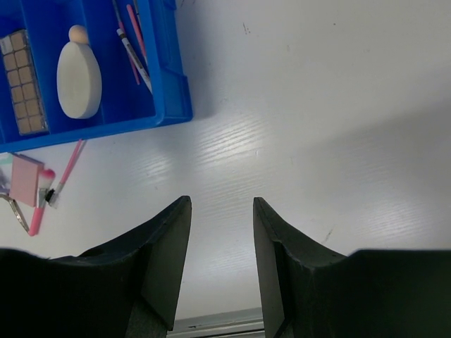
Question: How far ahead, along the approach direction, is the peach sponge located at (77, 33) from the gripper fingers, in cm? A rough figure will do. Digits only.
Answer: 25

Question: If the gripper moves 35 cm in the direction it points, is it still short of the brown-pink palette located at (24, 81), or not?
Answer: No.

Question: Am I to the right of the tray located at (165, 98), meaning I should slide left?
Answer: Yes.

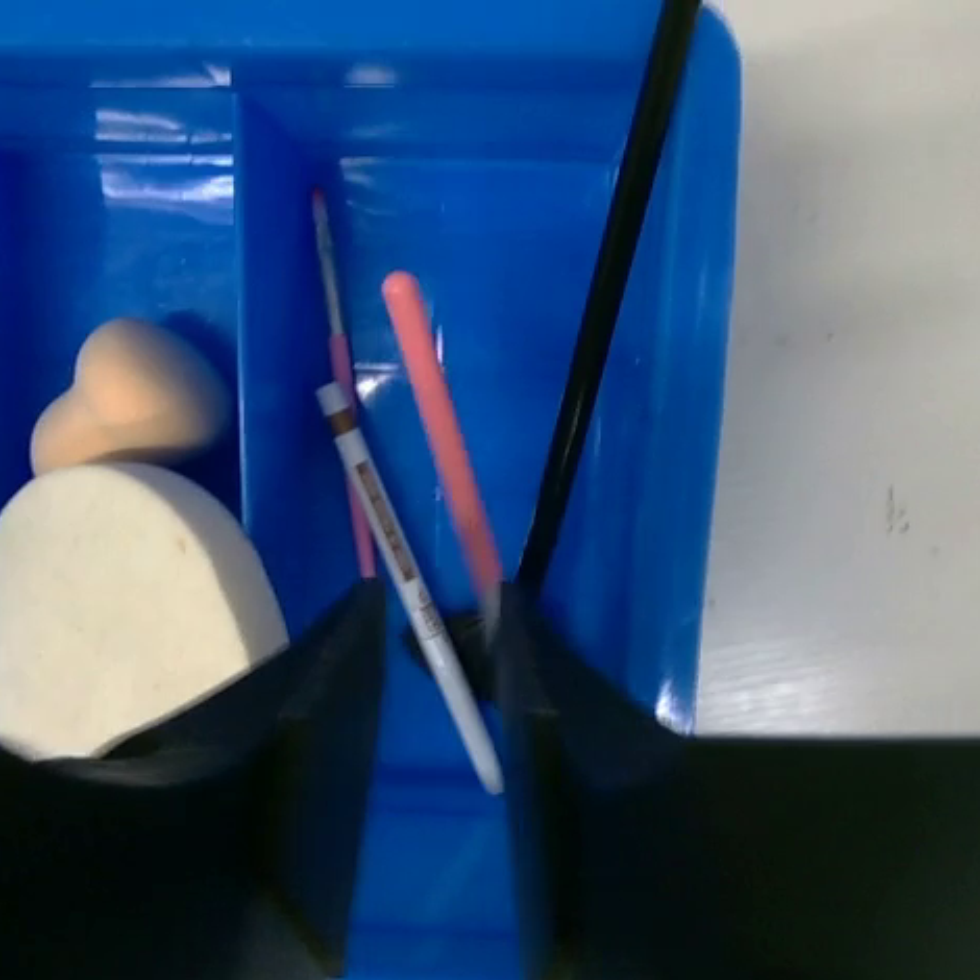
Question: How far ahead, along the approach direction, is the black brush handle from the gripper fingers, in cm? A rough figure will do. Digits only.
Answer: 5

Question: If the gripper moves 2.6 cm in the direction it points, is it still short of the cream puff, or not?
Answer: No.

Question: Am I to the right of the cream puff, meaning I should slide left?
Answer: Yes.

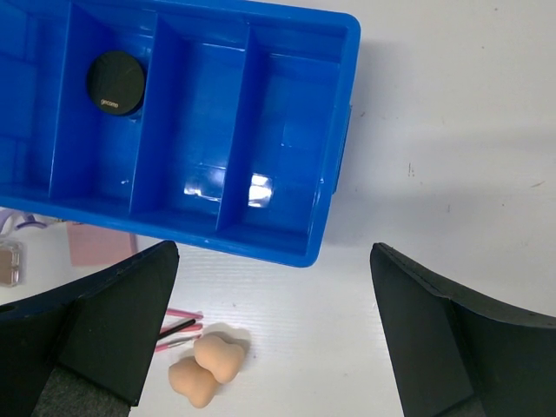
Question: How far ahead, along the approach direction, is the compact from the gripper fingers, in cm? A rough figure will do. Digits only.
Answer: 22

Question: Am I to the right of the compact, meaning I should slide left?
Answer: Yes.

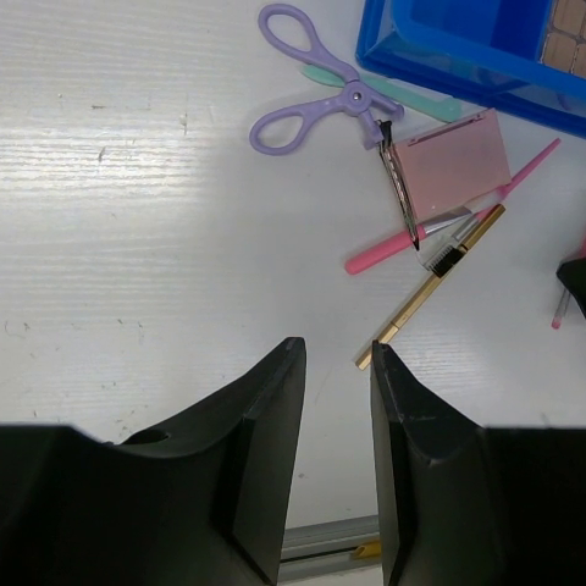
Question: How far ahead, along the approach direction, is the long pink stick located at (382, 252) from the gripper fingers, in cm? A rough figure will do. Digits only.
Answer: 15

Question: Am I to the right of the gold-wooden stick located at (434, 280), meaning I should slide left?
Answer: No.

